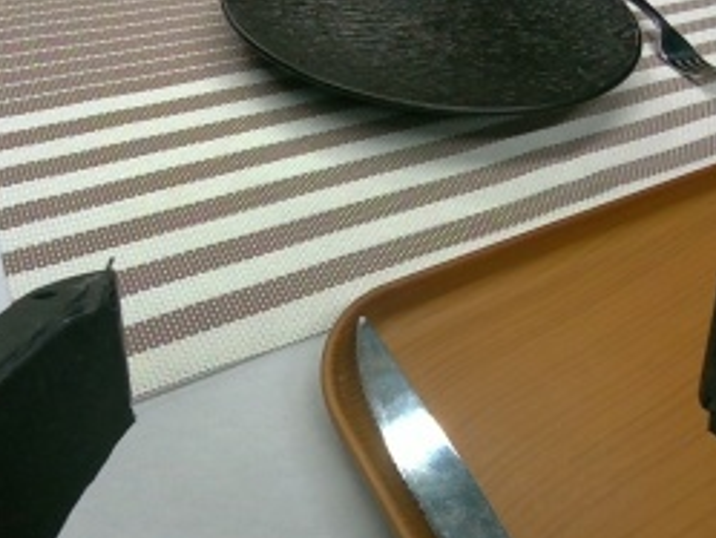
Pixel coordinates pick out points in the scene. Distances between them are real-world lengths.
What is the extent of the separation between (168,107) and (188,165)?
0.042m

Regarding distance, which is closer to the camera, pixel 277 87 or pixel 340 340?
pixel 340 340

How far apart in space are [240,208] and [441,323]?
0.279 ft

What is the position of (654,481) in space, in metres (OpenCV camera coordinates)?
(0.077, 0.055, 0.162)

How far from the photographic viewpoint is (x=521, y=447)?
16.6 centimetres

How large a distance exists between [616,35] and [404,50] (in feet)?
0.355

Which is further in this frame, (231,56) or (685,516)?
(231,56)

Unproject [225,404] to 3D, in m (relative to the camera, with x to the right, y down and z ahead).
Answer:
(-0.036, 0.036, 0.171)

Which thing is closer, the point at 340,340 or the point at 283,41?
the point at 340,340

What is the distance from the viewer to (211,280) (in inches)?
7.89

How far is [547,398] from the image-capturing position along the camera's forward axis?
177 millimetres

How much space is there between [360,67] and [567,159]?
0.323 ft

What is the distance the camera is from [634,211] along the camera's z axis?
23.3 centimetres

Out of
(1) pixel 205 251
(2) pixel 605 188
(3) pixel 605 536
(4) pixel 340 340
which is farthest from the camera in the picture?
(2) pixel 605 188

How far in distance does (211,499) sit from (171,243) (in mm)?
91

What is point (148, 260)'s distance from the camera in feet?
0.669

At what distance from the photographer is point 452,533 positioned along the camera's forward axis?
0.475 ft

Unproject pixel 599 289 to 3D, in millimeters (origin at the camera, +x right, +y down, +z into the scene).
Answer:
(81, 7, 209)

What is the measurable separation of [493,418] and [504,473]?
16mm

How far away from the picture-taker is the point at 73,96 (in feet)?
0.868

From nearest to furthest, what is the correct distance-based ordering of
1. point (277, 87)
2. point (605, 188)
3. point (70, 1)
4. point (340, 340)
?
1. point (340, 340)
2. point (605, 188)
3. point (277, 87)
4. point (70, 1)

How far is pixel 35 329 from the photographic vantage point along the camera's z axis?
7.4 cm

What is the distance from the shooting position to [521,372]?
18.3 centimetres
